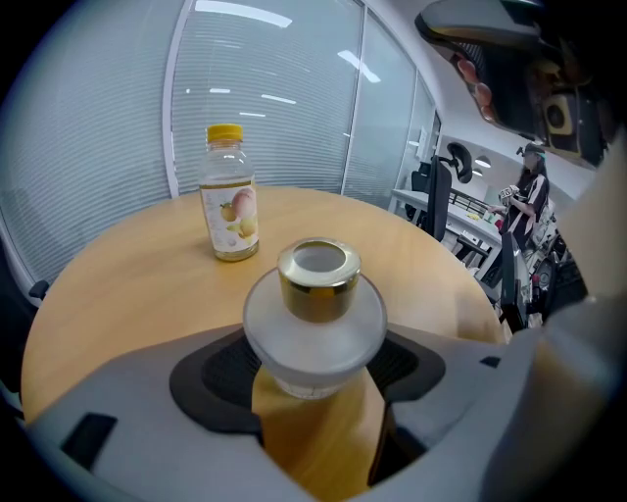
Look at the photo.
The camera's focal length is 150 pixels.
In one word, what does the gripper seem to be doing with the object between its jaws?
Grasping
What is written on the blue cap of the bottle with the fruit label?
The cap is yellow, not blue.
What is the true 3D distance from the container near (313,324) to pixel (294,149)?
89 cm
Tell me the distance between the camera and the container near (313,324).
6 cm
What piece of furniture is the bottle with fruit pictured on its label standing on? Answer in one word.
Table
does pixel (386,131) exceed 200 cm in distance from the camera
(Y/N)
N
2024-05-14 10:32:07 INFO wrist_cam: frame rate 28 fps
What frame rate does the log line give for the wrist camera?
28 fps
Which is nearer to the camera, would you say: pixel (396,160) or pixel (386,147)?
pixel (386,147)
